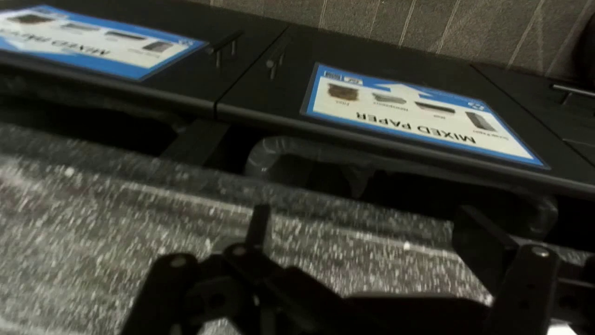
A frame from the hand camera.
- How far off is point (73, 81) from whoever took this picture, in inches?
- ~14.8 inches
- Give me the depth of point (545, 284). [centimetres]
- ~9.1 centimetres
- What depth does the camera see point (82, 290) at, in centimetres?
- ~27.8 centimetres
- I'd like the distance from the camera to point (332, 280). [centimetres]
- ~23.8 centimetres
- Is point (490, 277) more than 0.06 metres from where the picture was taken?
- yep
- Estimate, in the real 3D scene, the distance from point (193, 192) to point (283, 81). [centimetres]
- ~29.5 centimetres
